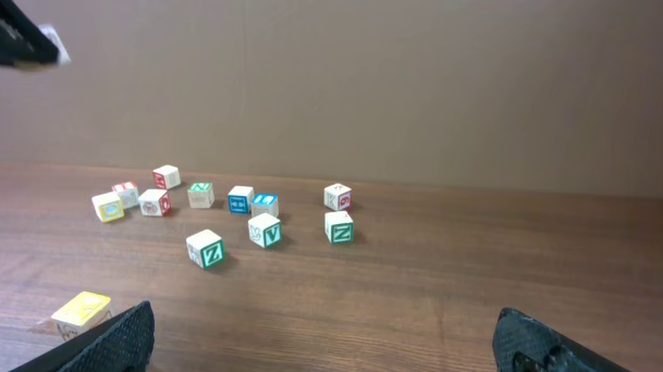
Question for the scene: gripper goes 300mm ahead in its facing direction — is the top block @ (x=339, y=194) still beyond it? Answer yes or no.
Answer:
Yes.
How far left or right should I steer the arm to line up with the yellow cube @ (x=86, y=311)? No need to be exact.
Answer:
186mm left.
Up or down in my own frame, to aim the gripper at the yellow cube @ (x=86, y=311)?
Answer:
Down.
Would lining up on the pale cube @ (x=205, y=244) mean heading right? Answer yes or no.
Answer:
No.
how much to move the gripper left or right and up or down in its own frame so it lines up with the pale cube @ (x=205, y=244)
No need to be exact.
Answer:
138mm left / 147mm down.
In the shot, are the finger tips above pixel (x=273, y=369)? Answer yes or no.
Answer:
Yes.
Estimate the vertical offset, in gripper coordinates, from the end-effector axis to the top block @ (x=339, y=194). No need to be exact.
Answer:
145mm down.
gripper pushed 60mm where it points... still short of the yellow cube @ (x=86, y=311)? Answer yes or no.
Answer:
Yes.
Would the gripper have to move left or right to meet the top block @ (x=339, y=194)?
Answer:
Right.
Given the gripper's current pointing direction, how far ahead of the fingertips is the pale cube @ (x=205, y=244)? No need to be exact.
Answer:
271mm.
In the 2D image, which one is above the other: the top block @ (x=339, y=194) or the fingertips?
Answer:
The top block @ (x=339, y=194).
